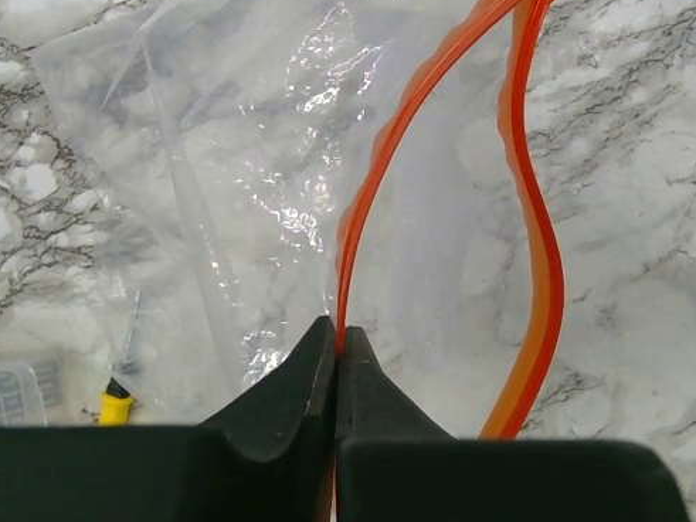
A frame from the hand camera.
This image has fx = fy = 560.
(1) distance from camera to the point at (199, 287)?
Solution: 33.7 cm
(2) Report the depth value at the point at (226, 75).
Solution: 32.1 cm
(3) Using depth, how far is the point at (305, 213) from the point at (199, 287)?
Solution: 7.9 cm
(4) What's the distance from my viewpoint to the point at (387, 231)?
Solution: 32.0 cm
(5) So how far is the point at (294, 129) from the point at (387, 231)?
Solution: 7.9 cm
